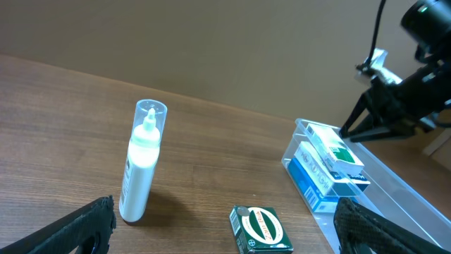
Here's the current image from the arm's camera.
1. Quick one: the bottle or the green box, which is farther out from the camera?
green box
2. Let me know whether the bottle exceeds 0.06 meters in width.
no
